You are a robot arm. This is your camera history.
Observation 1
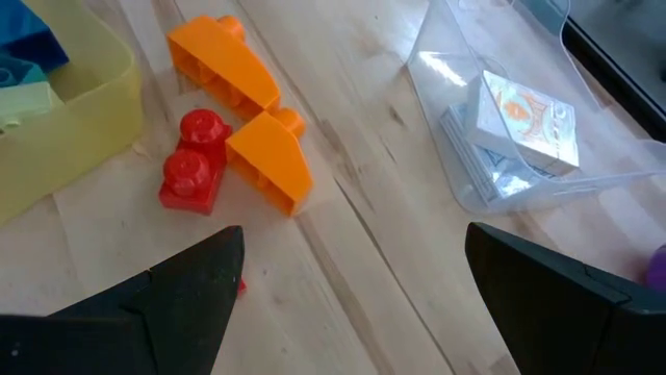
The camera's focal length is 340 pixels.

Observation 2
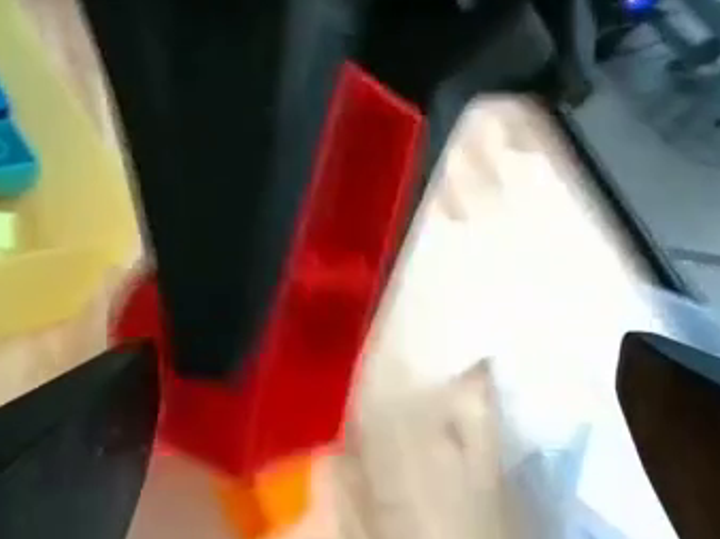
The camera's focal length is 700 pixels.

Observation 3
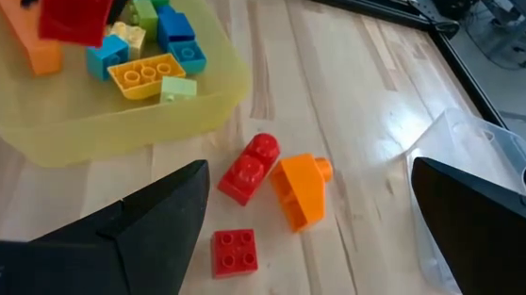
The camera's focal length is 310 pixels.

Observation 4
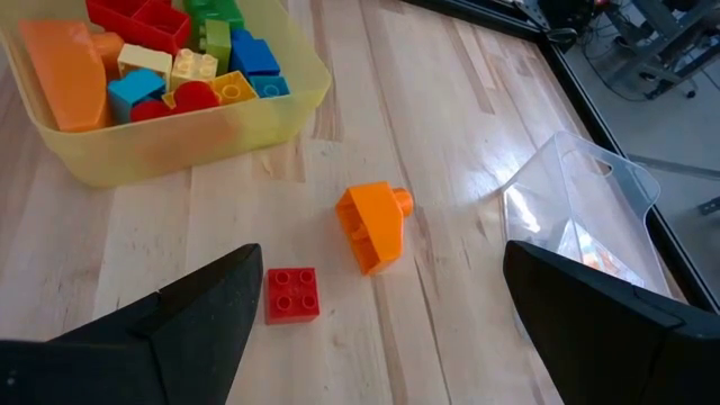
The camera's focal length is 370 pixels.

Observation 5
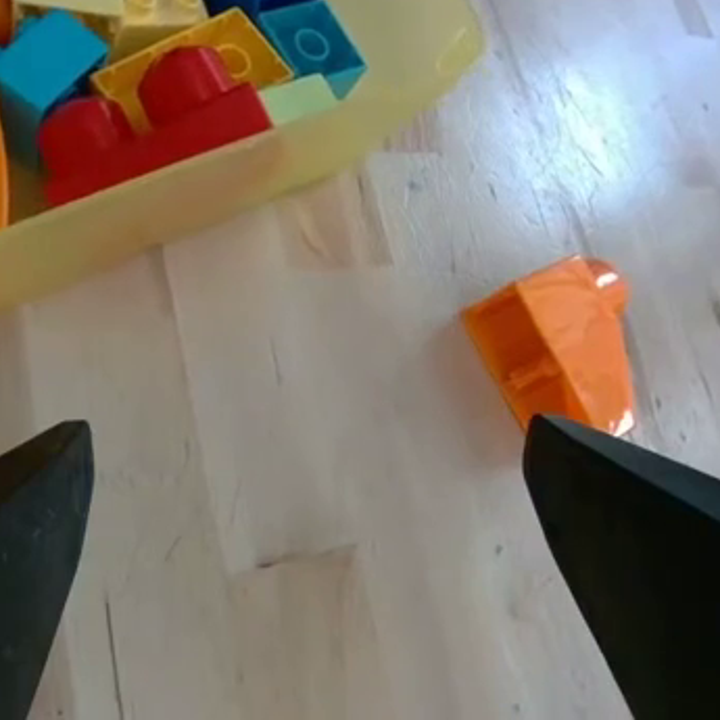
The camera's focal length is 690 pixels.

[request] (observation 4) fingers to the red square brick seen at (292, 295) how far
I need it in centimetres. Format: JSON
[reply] {"value_cm": 14.2}
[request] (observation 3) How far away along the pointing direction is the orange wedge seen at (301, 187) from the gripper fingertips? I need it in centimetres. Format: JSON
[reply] {"value_cm": 14.7}
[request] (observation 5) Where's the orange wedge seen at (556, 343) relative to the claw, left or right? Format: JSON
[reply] {"value": "right"}
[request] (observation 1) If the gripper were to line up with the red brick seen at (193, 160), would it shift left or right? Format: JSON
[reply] {"value": "left"}
